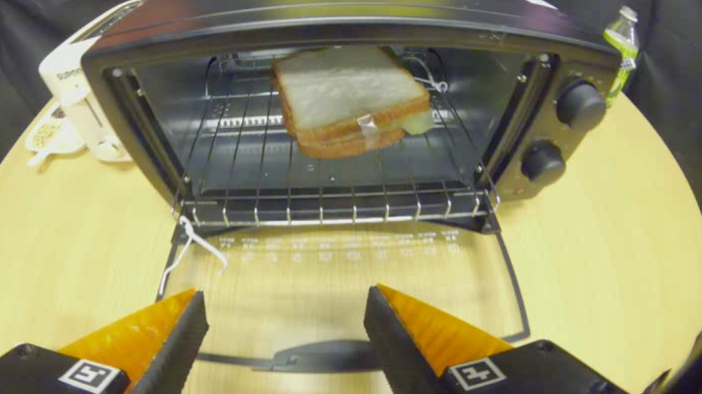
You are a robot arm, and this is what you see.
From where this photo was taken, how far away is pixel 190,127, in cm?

Roughly 22.8 centimetres.

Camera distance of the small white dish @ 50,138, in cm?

Roughly 30.6 centimetres.

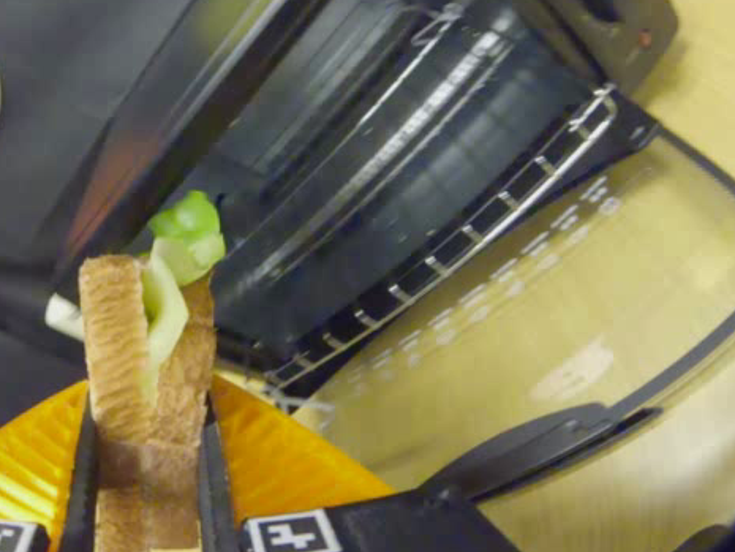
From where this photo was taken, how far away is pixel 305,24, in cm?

Roughly 16.1 centimetres.

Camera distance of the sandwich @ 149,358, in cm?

Roughly 12.1 centimetres.

